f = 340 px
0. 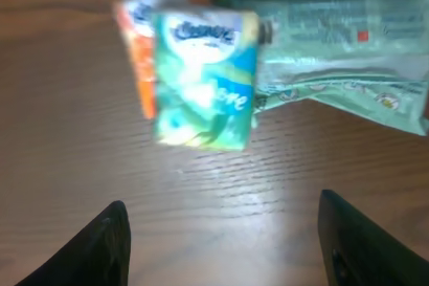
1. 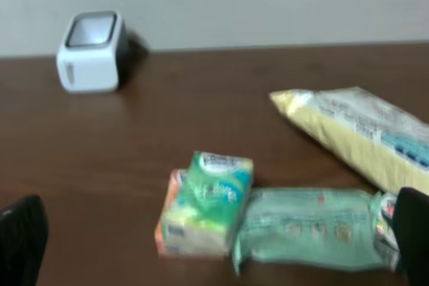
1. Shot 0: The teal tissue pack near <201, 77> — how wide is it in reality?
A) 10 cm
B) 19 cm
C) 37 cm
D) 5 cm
D
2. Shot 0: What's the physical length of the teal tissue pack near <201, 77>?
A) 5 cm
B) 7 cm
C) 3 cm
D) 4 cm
B
